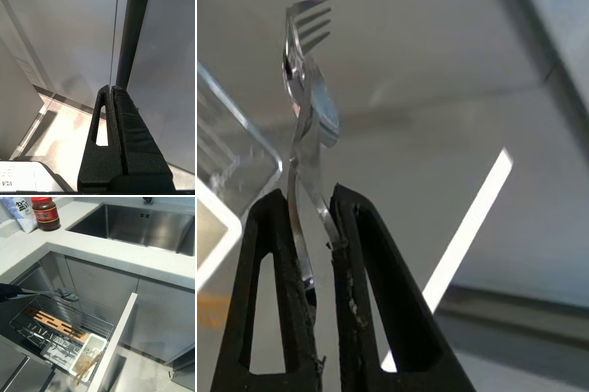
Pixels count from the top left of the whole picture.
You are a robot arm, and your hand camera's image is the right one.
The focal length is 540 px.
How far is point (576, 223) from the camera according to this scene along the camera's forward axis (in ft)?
1.88

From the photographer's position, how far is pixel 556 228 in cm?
59.8

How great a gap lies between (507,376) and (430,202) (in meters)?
0.41

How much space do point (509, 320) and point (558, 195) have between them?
0.28 metres

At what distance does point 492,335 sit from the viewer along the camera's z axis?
30.44 inches

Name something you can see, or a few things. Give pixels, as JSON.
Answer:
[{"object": "fork", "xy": [305, 34]}]

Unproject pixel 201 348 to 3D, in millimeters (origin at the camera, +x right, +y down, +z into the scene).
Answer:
(-152, 121, 399)

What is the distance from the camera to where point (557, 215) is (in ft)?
1.89

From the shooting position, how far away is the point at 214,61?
1.966ft

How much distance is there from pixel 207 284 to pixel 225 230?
52mm

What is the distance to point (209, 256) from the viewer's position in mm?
451

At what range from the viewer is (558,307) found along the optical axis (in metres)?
0.74

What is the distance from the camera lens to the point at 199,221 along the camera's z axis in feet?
1.48

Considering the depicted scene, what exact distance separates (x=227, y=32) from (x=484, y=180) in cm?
32.0

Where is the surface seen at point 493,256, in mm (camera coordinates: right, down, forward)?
(119, 77, 710)
